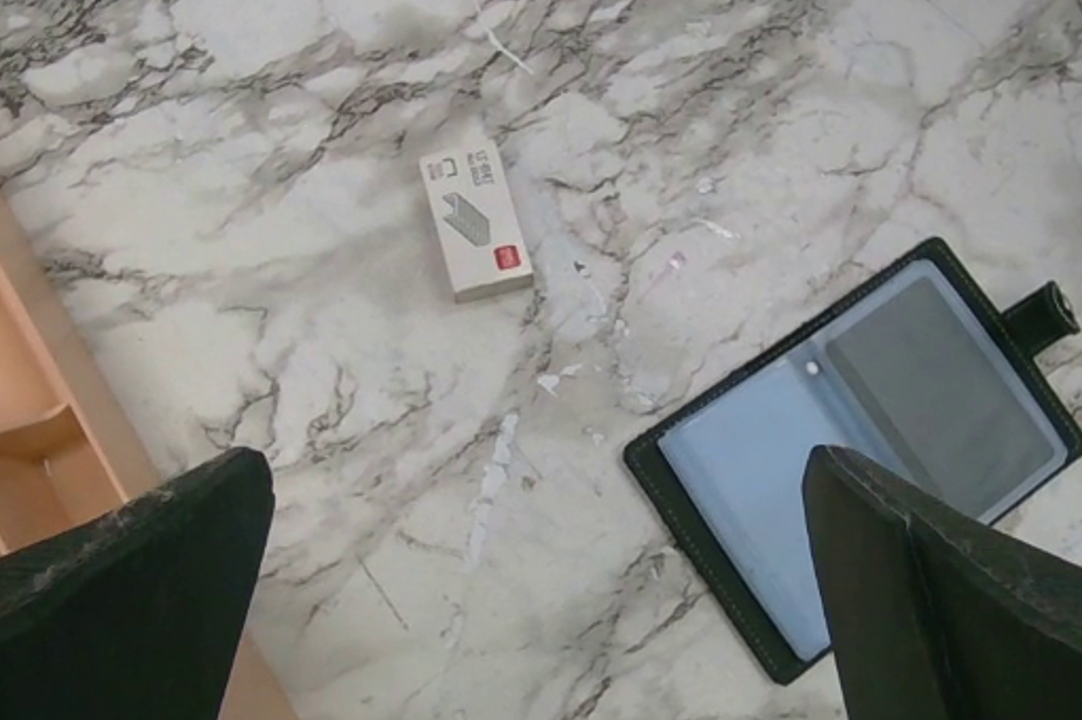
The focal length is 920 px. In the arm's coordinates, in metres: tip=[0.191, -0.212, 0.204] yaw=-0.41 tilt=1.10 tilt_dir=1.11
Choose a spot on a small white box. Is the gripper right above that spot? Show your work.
Small white box: pixel (462, 172)
Going straight down, the gripper lands at: (512, 519)
Offset right in the image ≈ -0.021 m
Offset up in the image ≈ 0.125 m
Image right, in the arm's axes = (cos(yaw), sin(yaw)) = (cos(-0.41), sin(-0.41)) = (0.917, -0.399)
Image up, in the arm's axes = (-sin(yaw), cos(yaw)) = (0.399, 0.917)
Move = offset right × image right + offset up × image up = -0.021 × (0.917, -0.399) + 0.125 × (0.399, 0.917) = (0.031, 0.123) m
Goal = tip + move = (0.191, -0.212) + (0.031, 0.123) = (0.222, -0.089) m
Distance to move = √(0.031² + 0.123²) = 0.127 m
Lined up (within 0.02 m)? 0.127 ≥ 0.02, so no
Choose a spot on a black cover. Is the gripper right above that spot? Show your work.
Black cover: pixel (642, 458)
Going straight down, the gripper lands at: (512, 519)
Offset right in the image ≈ 0.047 m
Offset up in the image ≈ 0.022 m
Image right, in the arm's axes = (cos(yaw), sin(yaw)) = (cos(-0.41), sin(-0.41)) = (0.917, -0.399)
Image up, in the arm's axes = (-sin(yaw), cos(yaw)) = (0.399, 0.917)
Move = offset right × image right + offset up × image up = 0.047 × (0.917, -0.399) + 0.022 × (0.399, 0.917) = (0.052, 0.001) m
Goal = tip + move = (0.191, -0.212) + (0.052, 0.001) = (0.243, -0.211) m
Distance to move = √(0.052² + 0.001²) = 0.052 m
Lined up (within 0.02 m)? 0.052 ≥ 0.02, so no
